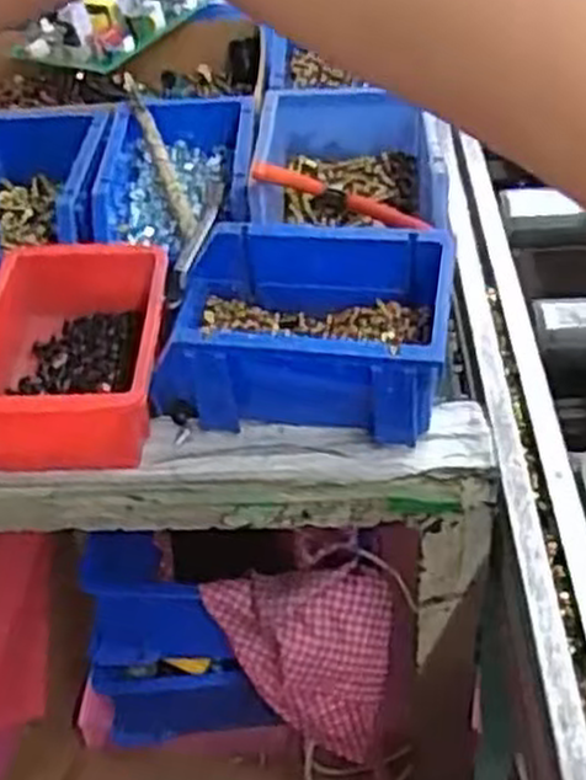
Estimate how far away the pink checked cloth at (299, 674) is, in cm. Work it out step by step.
Edges: (354, 559), (354, 765)
Real size ≈ 14.0 cm
Size in the image = 765 - 559 = 206 px
Focal length ≈ 950 px
Distance = focal length * real size / size in the image = 950 * 14.0 / 206 = 64.6 cm
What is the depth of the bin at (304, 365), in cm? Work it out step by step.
Edges: (161, 353), (447, 353)
Real size ≈ 15.7 cm
Size in the image = 447 - 161 = 286 px
Distance = focal length * real size / size in the image = 950 * 15.7 / 286 = 52.2 cm
